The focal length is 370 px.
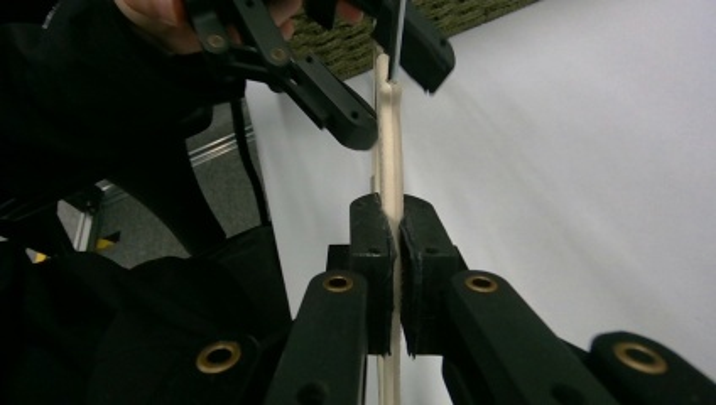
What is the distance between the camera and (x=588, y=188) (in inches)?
8.95

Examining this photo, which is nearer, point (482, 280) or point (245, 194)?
point (482, 280)

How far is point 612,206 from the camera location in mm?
217

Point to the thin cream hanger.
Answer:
(389, 142)

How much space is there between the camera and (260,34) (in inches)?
5.13

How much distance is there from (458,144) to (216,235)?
38.3 centimetres

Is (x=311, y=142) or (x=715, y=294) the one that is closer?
(x=715, y=294)

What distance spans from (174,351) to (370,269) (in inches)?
8.71

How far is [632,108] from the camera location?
254 mm

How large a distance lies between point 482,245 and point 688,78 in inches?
7.74

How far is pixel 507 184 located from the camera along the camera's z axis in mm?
243

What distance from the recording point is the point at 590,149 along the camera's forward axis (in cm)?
24.4

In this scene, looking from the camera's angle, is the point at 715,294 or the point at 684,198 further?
the point at 684,198

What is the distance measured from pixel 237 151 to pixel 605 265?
1.227 metres

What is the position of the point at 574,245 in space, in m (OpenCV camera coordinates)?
(0.125, 0.025, 0.209)

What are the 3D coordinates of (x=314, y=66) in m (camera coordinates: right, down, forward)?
(-0.016, -0.050, 0.135)

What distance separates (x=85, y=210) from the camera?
4.484 ft

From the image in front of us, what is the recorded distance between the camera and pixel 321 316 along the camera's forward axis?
61 mm
